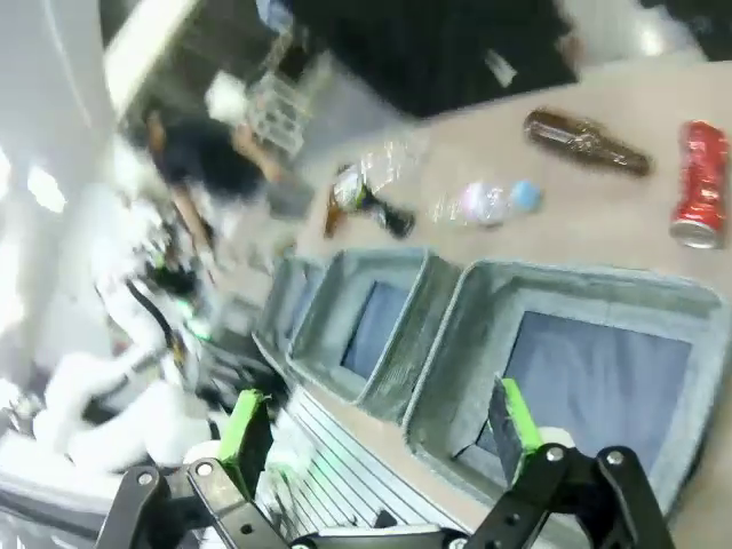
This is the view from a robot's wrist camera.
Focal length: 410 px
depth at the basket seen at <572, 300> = 39.4 centimetres
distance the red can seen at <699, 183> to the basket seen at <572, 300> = 18.0 centimetres
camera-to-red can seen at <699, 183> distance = 28.0 centimetres
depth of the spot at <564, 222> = 45.6 centimetres
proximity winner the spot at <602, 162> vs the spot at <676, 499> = the spot at <676, 499>
